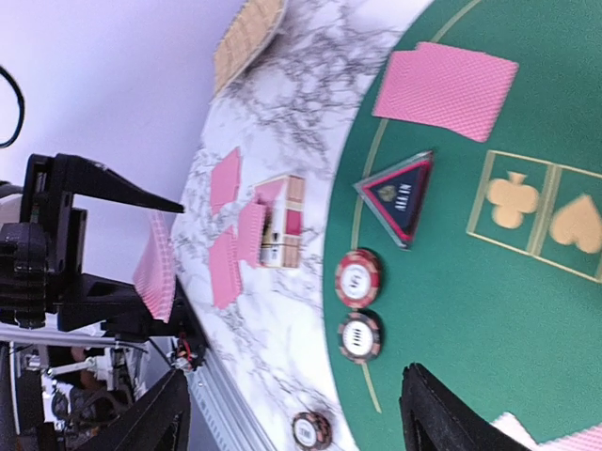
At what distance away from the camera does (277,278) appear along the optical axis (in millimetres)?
335

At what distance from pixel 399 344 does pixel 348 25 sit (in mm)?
311

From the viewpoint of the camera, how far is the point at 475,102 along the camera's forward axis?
7.31 inches

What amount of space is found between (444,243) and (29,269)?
21.9cm

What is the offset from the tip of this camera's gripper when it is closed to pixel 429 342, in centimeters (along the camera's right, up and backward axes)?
(8.9, -2.7, -9.8)

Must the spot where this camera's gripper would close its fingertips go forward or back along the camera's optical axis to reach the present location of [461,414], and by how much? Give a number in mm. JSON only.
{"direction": "back", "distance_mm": 33}

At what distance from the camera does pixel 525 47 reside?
0.508ft

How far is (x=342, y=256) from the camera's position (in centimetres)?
26.5

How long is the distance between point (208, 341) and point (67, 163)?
36.3 centimetres

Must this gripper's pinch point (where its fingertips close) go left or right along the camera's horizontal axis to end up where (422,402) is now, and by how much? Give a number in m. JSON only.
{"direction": "right", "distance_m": 0.036}

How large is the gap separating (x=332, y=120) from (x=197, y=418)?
0.493 m

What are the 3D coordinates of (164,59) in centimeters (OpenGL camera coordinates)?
(-24.0, 30.4, -51.7)

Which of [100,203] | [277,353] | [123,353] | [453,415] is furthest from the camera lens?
[123,353]

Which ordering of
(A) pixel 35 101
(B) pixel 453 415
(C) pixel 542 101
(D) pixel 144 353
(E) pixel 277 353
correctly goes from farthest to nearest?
(D) pixel 144 353
(A) pixel 35 101
(E) pixel 277 353
(C) pixel 542 101
(B) pixel 453 415

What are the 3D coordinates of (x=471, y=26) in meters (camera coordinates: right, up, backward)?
(0.135, 0.148, -0.188)

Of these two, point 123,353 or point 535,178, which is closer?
point 535,178

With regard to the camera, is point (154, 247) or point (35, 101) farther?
point (35, 101)

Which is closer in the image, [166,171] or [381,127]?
[381,127]

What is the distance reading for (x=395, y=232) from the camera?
0.221 metres

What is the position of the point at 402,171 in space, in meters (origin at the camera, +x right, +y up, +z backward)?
(0.079, 0.037, -0.223)

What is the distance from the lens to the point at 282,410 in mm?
297

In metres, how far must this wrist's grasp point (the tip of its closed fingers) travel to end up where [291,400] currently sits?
0.232

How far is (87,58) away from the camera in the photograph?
44.0 cm

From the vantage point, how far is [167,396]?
7.7cm

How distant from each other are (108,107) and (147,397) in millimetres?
584

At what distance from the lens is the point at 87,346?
644mm

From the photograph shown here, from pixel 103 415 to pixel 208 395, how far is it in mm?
2756
